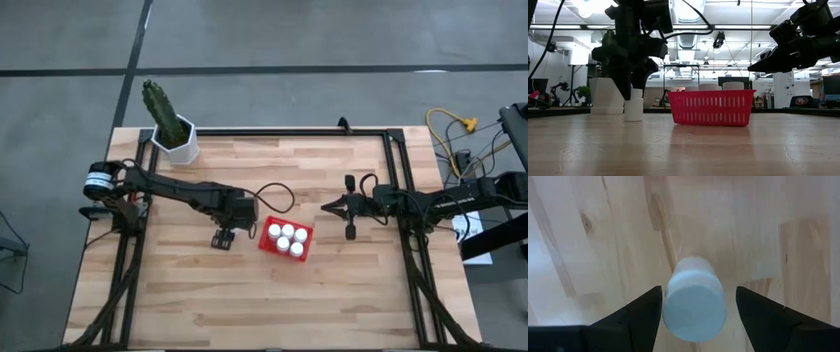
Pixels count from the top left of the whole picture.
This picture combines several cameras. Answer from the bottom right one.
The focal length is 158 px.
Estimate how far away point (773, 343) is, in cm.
6.9
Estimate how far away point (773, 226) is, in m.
0.141
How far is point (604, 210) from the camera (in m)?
0.145
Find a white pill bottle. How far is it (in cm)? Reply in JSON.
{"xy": [693, 300], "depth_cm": 8.4}
